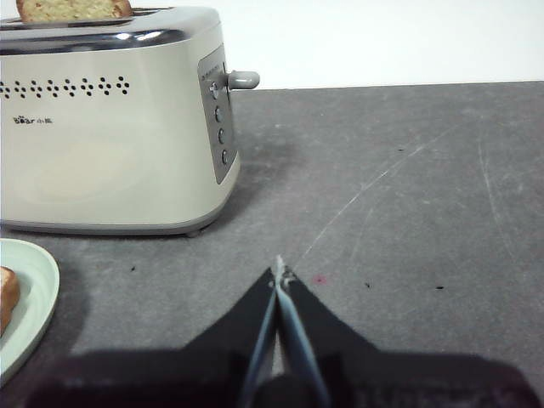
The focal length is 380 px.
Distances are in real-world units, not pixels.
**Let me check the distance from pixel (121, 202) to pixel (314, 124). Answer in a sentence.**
Pixel (314, 124) lies at a distance from pixel (121, 202) of about 33.8 cm.

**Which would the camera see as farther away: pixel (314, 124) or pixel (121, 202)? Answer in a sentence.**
Comparing pixel (121, 202) and pixel (314, 124), the more distant object is pixel (314, 124).

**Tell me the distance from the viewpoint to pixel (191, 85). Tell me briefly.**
The depth of pixel (191, 85) is 29.6 cm.

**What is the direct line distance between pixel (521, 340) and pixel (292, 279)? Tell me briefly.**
Between pixel (521, 340) and pixel (292, 279), the distance is 21.2 cm.

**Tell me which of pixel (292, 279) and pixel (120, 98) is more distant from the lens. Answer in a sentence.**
Between pixel (292, 279) and pixel (120, 98), the one lying at greater depth is pixel (120, 98).

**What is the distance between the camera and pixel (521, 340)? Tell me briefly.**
Pixel (521, 340) is at a depth of 25.0 cm.

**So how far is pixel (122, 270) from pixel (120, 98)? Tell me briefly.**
The Euclidean distance from pixel (122, 270) to pixel (120, 98) measures 14.5 cm.

